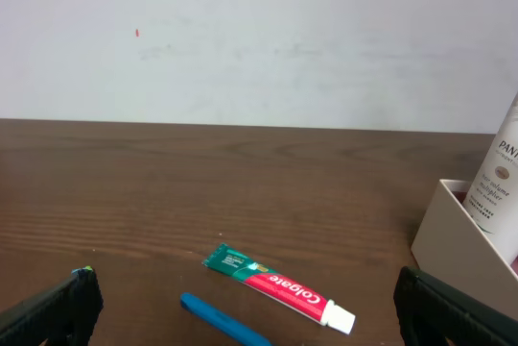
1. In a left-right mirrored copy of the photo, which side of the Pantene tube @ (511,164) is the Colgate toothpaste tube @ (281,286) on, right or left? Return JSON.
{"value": "right"}
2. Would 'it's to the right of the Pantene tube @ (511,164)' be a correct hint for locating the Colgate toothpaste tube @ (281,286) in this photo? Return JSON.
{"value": "no"}
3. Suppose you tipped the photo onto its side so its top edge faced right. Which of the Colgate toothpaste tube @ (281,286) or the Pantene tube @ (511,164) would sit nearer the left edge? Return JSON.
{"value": "the Colgate toothpaste tube"}
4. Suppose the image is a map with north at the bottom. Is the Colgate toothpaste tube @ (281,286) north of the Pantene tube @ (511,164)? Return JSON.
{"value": "yes"}
